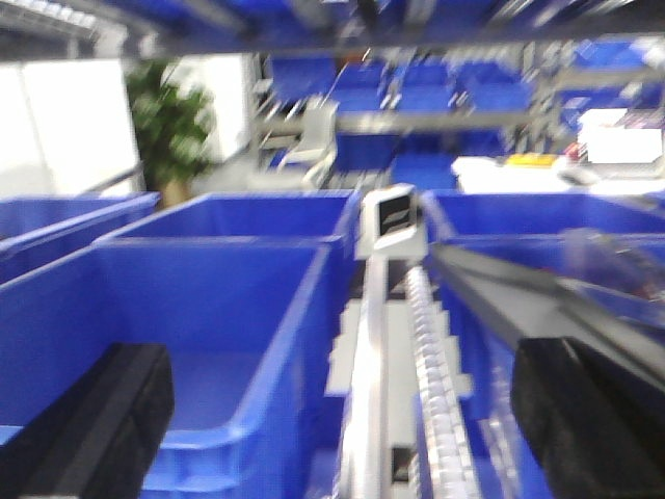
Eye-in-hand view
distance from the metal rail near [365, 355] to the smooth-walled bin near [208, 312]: 8.5 inches.
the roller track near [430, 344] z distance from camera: 30.0 inches.
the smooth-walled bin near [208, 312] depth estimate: 27.2 inches.
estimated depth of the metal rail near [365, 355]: 26.4 inches.
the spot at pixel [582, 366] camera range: 4.1 inches.
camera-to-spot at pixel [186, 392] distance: 24.5 inches.
